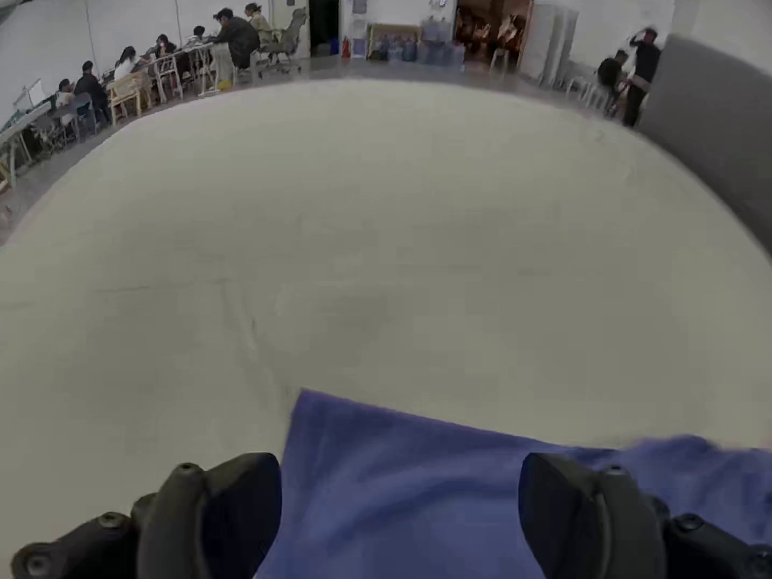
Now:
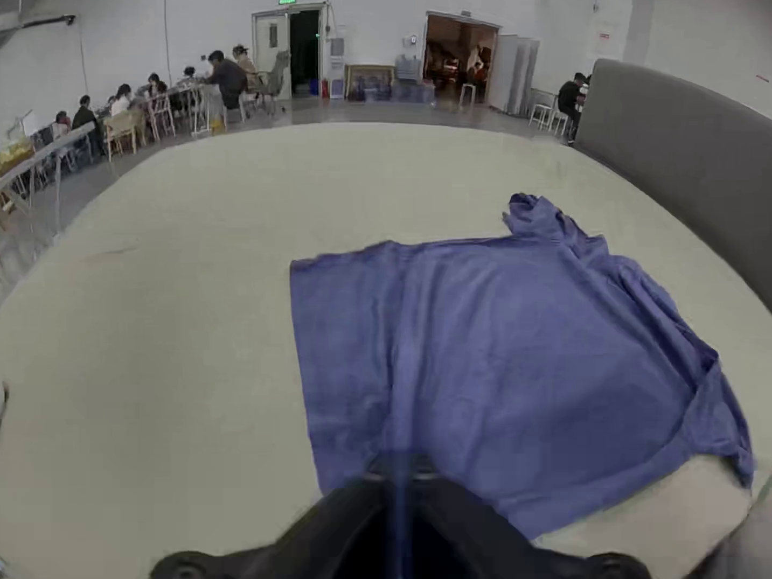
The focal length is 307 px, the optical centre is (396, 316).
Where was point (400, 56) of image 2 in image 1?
[428, 17]
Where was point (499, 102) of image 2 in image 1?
[533, 71]
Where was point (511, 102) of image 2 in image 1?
[546, 72]
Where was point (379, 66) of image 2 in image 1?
[405, 26]
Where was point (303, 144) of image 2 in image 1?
[282, 108]
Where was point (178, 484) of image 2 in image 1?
out of view
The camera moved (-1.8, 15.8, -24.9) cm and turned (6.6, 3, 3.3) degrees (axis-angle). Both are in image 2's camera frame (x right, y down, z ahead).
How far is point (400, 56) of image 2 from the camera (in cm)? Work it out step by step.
Match in image 1: (428, 17)
Lens distortion: too large to triangulate
Estimated depth ≈ 482.4 cm
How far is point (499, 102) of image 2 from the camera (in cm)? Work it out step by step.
Match in image 1: (533, 71)
Lens distortion: too large to triangulate
Estimated depth ≈ 534.3 cm
